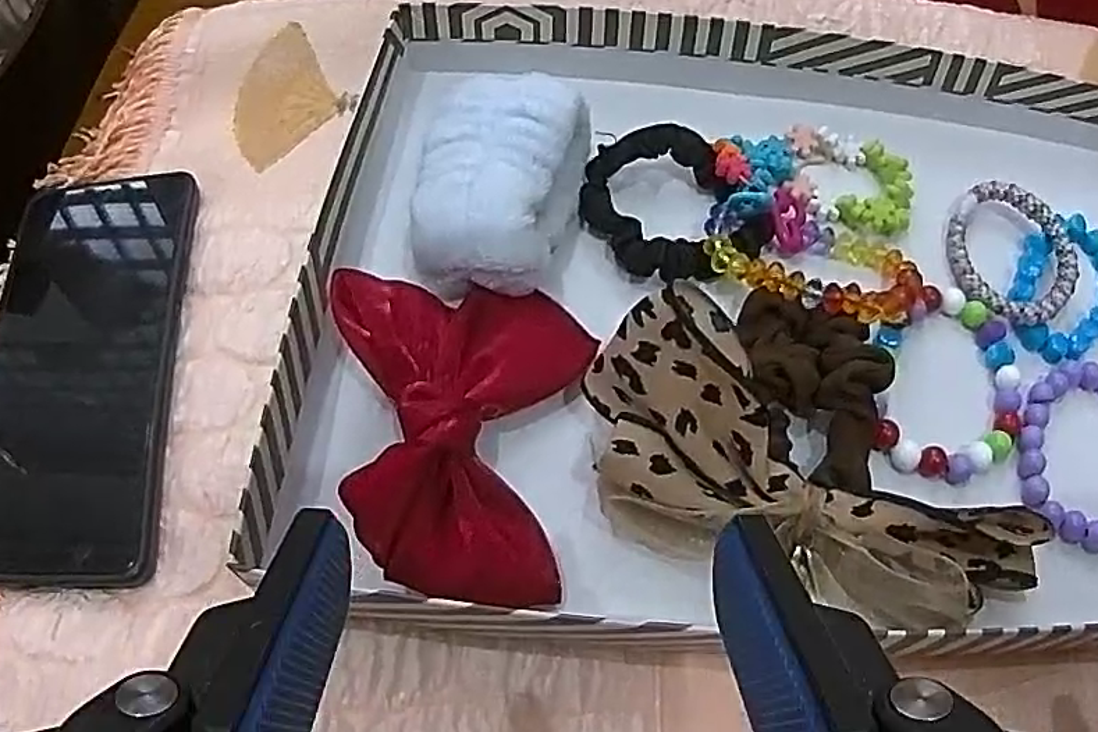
Picture this frame reflected across its vertical center line. On which side of the red bow seen at column 464, row 425, left or right, does the black scrunchie seen at column 645, row 202 land?
left
From the camera's view, is the claim 'the brown scrunchie seen at column 818, row 369 is not left of the black scrunchie seen at column 645, row 202' mistaken?
no
After a horizontal flip of the image, would the pale blue scrunchie seen at column 498, row 195 sit on the right side of the black phone seen at column 74, row 383?
no
Which is horizontally closer to the image's right edge, the brown scrunchie seen at column 818, row 369 or the pale blue scrunchie seen at column 498, row 195?
the brown scrunchie
Would turning the camera left swing it toward or away from the black phone seen at column 74, row 383?
toward
